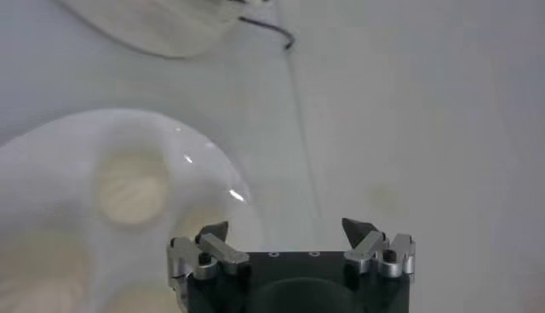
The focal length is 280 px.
* **depth separation pixel (x=66, y=161) to pixel (x=433, y=180):** 16.3 centimeters
* **pixel (x=202, y=95) depth from viewpoint:** 42.1 centimeters
* **depth diff pixel (x=180, y=51) - pixel (x=76, y=244):** 14.6 centimeters
* **pixel (x=415, y=202) distance from lens:** 44.7 centimeters
* **measured depth of pixel (x=83, y=59):** 31.3 centimeters
* **pixel (x=433, y=180)–pixel (x=180, y=51) distance:** 42.8 centimeters
